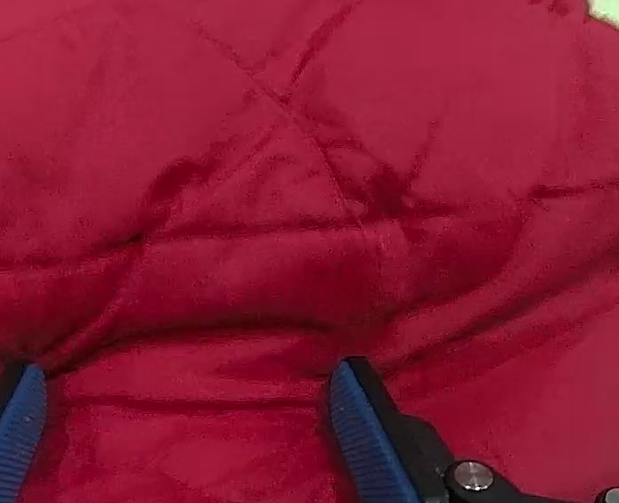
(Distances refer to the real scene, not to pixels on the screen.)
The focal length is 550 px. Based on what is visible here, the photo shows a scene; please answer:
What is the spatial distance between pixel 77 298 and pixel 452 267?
0.088 metres

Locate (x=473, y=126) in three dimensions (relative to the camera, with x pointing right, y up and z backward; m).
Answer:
(0.044, 0.032, -0.139)

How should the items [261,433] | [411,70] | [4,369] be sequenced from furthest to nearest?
1. [411,70]
2. [261,433]
3. [4,369]

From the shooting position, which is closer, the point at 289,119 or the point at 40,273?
the point at 40,273

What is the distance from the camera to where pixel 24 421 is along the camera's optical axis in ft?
0.296

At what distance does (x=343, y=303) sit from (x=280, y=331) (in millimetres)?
16

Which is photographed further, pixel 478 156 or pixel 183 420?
pixel 478 156

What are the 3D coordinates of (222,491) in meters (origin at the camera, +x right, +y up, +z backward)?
(-0.016, -0.051, -0.107)

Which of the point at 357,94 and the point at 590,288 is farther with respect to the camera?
the point at 590,288

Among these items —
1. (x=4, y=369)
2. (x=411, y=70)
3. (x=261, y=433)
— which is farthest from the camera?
(x=411, y=70)

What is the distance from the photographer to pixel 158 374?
116 mm

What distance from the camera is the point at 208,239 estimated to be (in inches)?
4.50

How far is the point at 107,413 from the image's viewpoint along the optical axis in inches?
4.45

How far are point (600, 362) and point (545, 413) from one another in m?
0.028

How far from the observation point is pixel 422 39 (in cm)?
14.9

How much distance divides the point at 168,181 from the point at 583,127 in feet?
0.420

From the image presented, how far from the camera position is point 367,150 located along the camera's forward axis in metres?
0.127

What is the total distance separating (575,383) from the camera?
140 millimetres

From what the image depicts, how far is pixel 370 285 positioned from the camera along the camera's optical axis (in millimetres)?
126

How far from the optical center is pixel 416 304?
135 mm

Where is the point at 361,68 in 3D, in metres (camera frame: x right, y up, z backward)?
(0.015, 0.046, -0.136)

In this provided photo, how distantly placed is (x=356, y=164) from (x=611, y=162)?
92 mm

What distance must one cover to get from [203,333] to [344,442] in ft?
0.132
